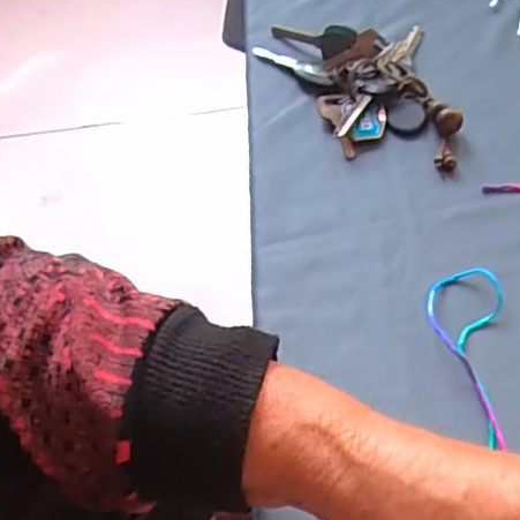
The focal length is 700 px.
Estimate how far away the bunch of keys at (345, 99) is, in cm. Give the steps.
Edge pixels: (252, 48), (455, 167)
Physical size ≈ 16.0 cm
Size in pixels = √((455 - 252)² + (167 - 48)²) = 235 px
Distance = focal length · physical size / size in pixels = 700 · 16.0 / 235 = 47.7 cm
